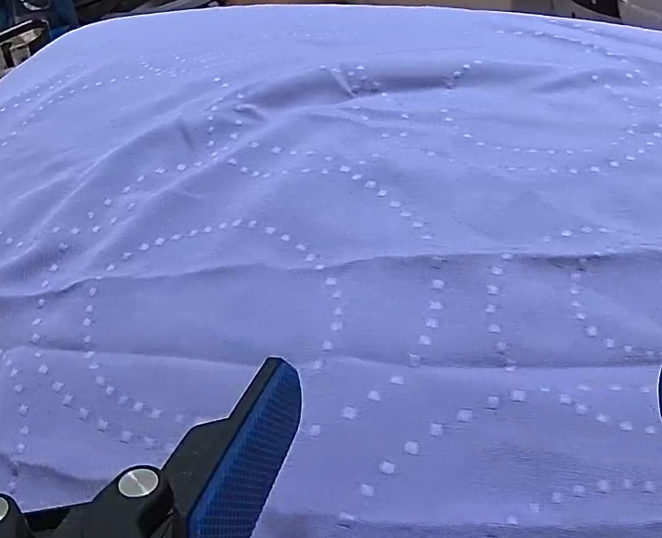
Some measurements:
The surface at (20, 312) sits 20.7 cm from the camera.
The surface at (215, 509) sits 8.1 cm from the camera.
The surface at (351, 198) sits 22.6 cm from the camera.
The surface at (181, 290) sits 20.5 cm from the camera.
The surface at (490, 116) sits 25.5 cm from the camera.
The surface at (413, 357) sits 17.3 cm from the camera.
